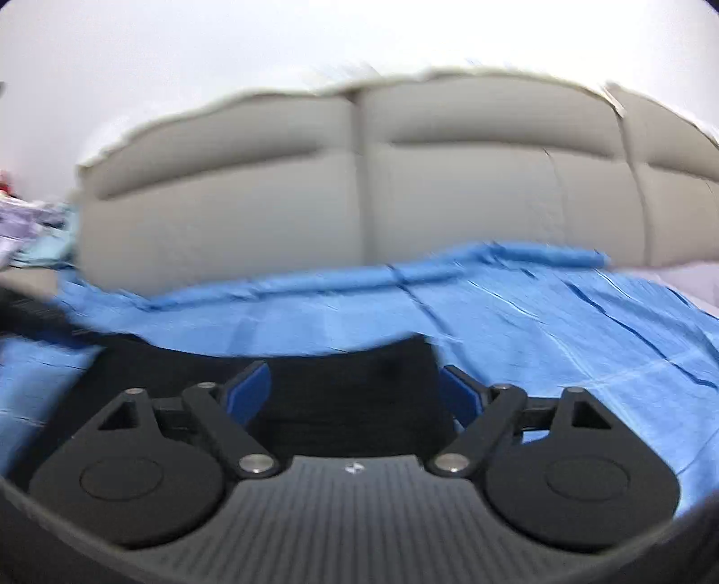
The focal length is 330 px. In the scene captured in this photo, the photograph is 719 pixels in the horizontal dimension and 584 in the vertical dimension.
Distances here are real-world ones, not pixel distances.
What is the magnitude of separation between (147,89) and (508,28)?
34.88 inches

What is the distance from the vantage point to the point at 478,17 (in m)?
0.562

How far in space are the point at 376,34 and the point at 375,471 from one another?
775 mm

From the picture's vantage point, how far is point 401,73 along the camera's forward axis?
22.35 inches

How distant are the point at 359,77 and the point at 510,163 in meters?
0.336

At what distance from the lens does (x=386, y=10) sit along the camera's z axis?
566 mm

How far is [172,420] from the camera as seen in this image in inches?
3.07

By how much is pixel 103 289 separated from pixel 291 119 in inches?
20.21

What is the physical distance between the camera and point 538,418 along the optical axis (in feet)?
0.263

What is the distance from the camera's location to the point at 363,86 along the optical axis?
58.6 centimetres

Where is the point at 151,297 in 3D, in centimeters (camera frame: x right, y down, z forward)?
(-38.5, 2.1, 55.1)

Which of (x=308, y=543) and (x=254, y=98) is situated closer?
(x=308, y=543)

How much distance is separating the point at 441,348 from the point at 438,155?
0.404 m

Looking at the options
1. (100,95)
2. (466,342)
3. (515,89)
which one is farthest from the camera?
(100,95)

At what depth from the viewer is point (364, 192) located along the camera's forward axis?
57.7 cm

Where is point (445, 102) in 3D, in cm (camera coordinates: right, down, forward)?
(16.5, -34.4, 55.6)

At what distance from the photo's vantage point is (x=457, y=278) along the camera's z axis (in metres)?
0.512

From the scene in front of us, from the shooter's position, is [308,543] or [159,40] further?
[159,40]

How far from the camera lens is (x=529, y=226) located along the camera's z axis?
532 mm

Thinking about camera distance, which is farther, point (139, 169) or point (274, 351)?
point (139, 169)

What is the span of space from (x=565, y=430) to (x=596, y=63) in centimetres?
98.5

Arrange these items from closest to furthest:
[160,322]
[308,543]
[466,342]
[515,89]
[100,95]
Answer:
1. [308,543]
2. [466,342]
3. [160,322]
4. [515,89]
5. [100,95]

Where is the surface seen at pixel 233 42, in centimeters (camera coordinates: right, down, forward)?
(-28.3, -55.8, 58.8)
